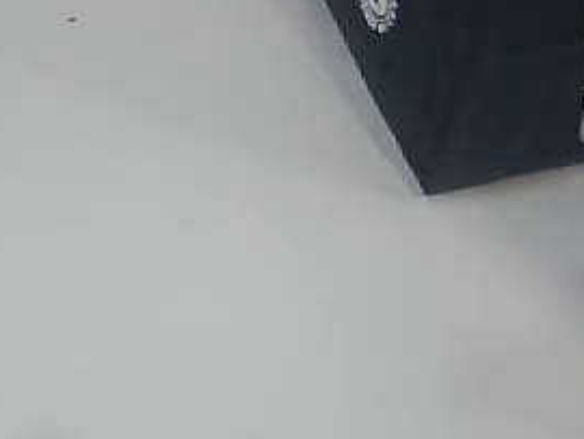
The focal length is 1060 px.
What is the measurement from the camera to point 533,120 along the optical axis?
0.431 metres

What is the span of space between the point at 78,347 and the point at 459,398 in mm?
147

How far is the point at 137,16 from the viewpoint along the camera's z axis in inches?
21.25

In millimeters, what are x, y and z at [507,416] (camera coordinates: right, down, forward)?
(80, 73, 390)

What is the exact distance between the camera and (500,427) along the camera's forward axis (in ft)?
1.268

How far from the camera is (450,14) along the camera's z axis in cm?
40.8

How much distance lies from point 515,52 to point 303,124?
0.390ft

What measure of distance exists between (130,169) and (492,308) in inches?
6.67

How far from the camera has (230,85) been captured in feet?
1.664

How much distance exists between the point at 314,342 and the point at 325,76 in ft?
0.496

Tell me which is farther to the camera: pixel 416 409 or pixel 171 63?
pixel 171 63

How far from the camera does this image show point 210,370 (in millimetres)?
406

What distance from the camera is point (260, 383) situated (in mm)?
402

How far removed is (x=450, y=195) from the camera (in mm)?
460

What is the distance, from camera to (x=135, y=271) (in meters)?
0.438

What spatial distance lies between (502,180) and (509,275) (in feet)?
0.173

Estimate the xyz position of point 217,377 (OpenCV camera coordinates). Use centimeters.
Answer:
(-2.8, 6.0, 40.4)

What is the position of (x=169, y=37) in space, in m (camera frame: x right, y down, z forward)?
(-0.059, -0.089, 0.529)

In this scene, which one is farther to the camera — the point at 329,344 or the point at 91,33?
the point at 91,33

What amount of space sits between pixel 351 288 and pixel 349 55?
14.0cm

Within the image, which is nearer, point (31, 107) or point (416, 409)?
point (416, 409)
